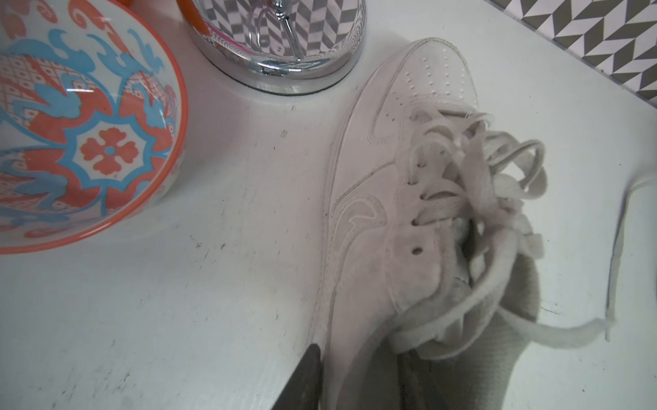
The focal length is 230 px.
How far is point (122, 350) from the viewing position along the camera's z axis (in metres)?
0.14

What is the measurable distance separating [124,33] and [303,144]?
11.6cm

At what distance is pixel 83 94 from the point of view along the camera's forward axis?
14.6 cm

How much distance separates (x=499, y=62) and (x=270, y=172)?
0.948 ft

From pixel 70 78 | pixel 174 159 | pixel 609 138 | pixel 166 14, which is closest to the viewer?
pixel 174 159

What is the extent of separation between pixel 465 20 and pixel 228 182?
1.025ft

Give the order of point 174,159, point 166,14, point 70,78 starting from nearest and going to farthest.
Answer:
point 174,159, point 70,78, point 166,14

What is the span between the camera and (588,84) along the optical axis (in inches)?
11.83

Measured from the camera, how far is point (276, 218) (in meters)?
0.18

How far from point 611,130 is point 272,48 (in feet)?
1.36

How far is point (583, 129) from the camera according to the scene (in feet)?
0.92

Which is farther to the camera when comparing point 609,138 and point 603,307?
point 609,138

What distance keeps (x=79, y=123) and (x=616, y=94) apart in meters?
0.57

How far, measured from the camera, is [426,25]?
0.25 metres

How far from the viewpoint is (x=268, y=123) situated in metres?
0.19

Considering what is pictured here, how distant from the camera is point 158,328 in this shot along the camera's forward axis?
147 mm

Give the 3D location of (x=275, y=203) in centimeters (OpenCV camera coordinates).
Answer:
(-5.2, -0.9, 17.8)

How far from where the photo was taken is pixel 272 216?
175 mm

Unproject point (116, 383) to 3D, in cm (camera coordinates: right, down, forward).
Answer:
(-13.7, 9.4, 13.8)

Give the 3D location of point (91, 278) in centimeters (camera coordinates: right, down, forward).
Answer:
(-15.8, 3.7, 14.4)

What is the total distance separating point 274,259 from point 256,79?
13.5 centimetres

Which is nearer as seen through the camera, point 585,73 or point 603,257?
point 603,257
